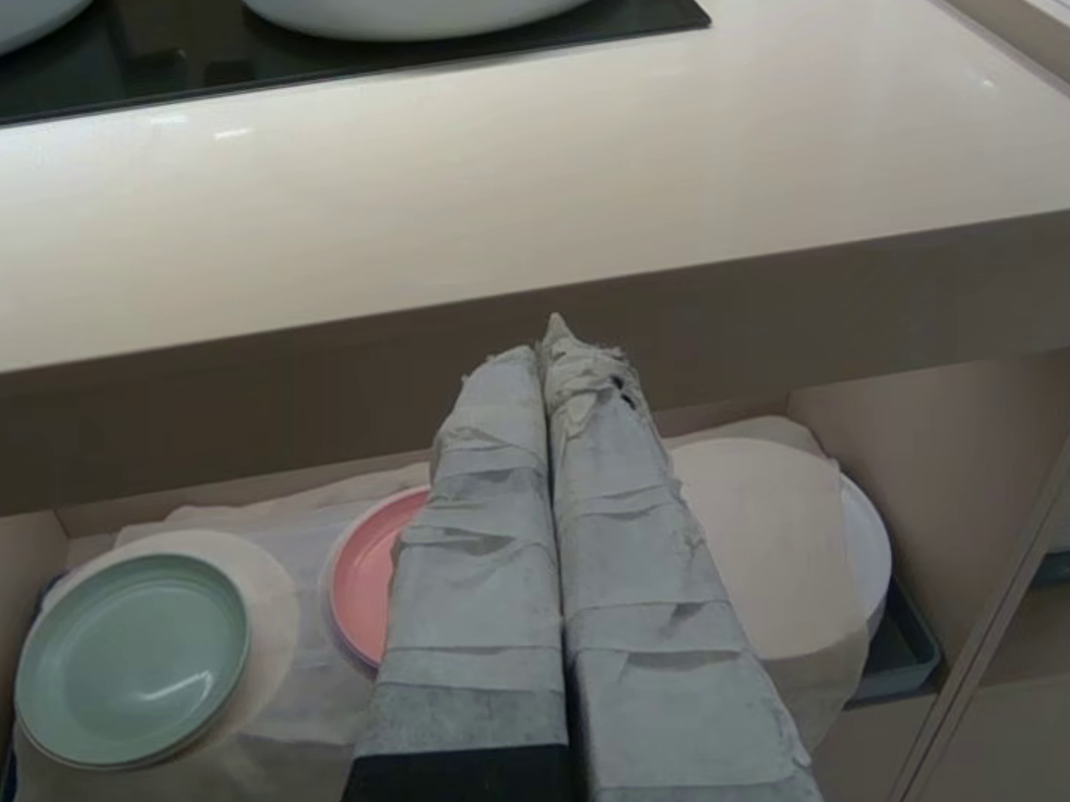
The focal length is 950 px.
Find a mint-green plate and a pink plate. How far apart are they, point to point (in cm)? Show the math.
Mint-green plate: pixel (133, 662), depth: about 78.7 cm
Pink plate: pixel (363, 555), depth: about 84.0 cm
Gap across the image: about 20.4 cm
Depth gap = 84.0 - 78.7 = 5.3 cm
Total distance = sqrt(gap across the image^2 + depth gap^2) = sqrt(20.4^2 + 5.3^2) = 21.1 cm
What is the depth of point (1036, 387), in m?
0.614
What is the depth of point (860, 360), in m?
0.503
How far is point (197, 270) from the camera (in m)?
0.475
